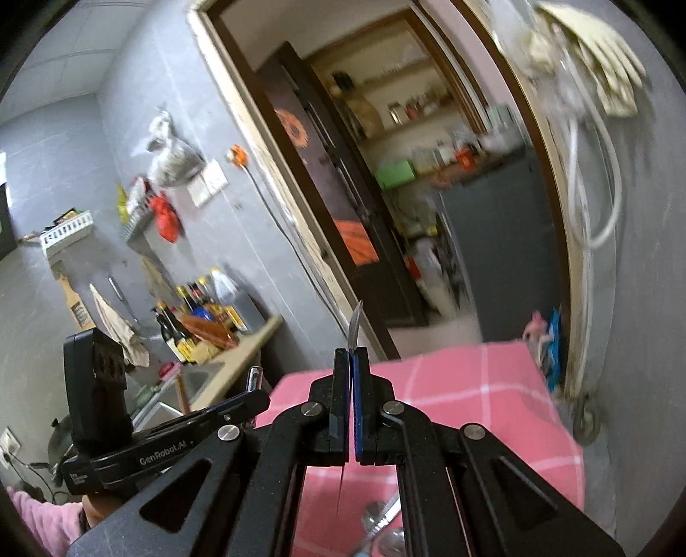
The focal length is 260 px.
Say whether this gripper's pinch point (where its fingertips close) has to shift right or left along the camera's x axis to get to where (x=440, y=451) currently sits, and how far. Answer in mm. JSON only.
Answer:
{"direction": "right", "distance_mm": 25}

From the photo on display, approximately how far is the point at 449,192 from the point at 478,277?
0.357 metres

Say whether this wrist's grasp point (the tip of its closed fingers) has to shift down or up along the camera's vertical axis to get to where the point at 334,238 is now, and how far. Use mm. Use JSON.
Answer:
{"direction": "up", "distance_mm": 188}

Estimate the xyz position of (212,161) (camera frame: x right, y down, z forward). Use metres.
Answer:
(-0.399, -0.387, 0.663)

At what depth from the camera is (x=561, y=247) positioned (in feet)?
1.858

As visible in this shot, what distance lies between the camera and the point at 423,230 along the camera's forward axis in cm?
182.9

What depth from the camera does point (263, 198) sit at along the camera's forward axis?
2.249 feet

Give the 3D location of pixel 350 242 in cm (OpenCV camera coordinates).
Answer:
(3.8, -27.1, 154.8)

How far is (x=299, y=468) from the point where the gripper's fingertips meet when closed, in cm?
7.2

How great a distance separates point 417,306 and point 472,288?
64.9 centimetres

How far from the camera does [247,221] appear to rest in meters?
0.735

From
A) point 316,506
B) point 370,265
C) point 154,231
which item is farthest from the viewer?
point 370,265

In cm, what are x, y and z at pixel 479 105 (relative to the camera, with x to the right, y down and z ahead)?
(83.4, -113.6, 118.6)

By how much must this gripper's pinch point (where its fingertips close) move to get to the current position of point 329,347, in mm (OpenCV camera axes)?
(-50, 163, 752)

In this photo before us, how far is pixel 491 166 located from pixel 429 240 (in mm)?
827

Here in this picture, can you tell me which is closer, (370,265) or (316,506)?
(316,506)

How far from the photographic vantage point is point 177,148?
0.603m

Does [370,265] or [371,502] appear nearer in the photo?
[371,502]

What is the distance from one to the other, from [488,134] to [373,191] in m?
0.783

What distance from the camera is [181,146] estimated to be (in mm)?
613

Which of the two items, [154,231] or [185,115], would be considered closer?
[185,115]

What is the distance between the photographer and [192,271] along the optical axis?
927 millimetres

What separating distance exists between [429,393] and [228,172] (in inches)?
29.46

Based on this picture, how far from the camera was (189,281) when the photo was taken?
0.963 meters

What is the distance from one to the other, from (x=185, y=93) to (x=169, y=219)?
45.4cm

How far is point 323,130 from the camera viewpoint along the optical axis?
126.7 cm

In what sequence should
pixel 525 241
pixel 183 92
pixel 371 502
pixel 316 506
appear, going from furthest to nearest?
1. pixel 525 241
2. pixel 183 92
3. pixel 316 506
4. pixel 371 502
